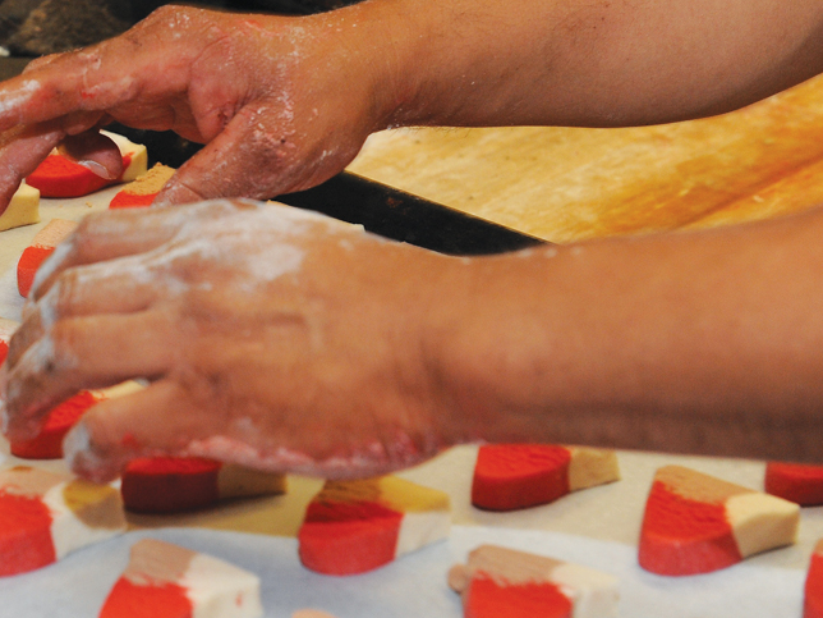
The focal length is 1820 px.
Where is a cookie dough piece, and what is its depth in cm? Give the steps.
Position in the image: (192, 484)
Edge pixels: (120, 486), (286, 481)
Size in pixels = √((286 − 120)² + (486 − 481)²) = 166 px
Actual size ≈ 5.0 cm
Depth = focal length × actual size / size in pixels = 1820 × 5.0 / 166 = 54.8 cm
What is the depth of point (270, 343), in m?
0.47
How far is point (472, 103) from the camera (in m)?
0.63
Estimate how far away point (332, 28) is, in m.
0.59
